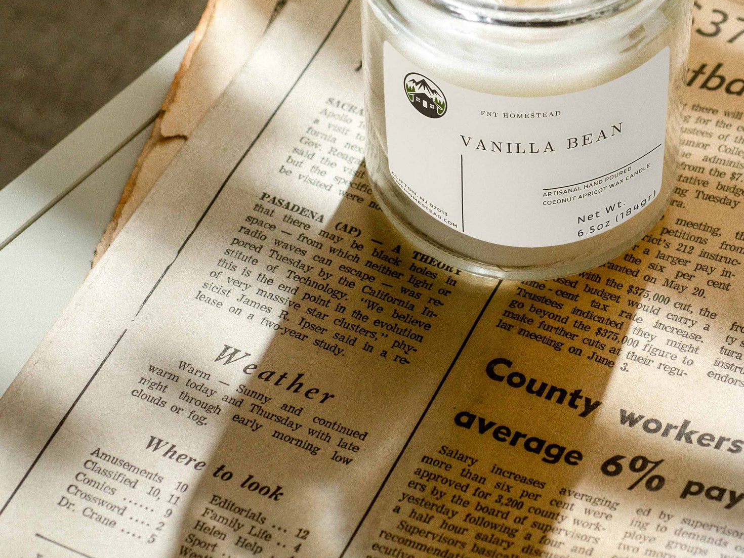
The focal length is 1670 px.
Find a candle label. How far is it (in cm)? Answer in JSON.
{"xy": [526, 153], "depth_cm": 35.0}
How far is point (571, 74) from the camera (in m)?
0.342
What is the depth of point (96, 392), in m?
0.368
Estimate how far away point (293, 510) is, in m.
0.355
